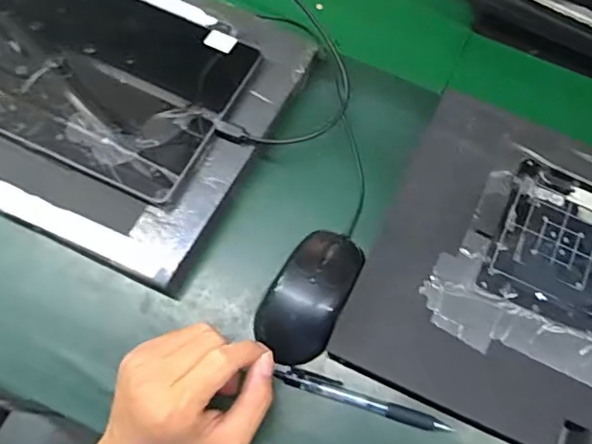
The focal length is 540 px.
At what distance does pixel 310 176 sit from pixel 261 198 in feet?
0.156

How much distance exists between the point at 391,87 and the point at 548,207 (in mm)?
184

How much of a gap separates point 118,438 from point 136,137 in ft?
0.763

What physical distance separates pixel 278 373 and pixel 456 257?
168mm

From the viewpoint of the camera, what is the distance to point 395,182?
18.66 inches

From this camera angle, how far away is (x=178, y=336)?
1.281 ft

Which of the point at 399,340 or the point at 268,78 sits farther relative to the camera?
the point at 268,78

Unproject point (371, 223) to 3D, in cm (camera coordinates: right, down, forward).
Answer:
(6.6, 0.1, 46.3)

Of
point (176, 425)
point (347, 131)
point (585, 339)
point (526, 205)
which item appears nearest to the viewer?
point (176, 425)

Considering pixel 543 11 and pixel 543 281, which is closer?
pixel 543 281

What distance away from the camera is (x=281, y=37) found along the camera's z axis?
0.511 m

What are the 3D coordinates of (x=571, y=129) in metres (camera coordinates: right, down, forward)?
(0.291, -0.098, 0.529)

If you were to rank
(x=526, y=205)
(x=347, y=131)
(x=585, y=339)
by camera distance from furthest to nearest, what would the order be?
(x=347, y=131), (x=526, y=205), (x=585, y=339)

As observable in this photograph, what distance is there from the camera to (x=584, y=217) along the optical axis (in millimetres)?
434

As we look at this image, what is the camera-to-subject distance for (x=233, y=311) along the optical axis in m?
0.455

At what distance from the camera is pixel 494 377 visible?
15.78 inches

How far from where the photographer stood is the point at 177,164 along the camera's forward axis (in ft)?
1.531

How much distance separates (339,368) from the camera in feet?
1.408

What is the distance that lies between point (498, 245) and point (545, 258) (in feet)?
0.132

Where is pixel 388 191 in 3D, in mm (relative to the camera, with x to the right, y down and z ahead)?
(83, -28, 472)

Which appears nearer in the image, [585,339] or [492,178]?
[585,339]

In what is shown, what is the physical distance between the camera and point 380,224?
0.459 m

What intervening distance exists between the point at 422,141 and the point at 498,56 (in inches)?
6.41
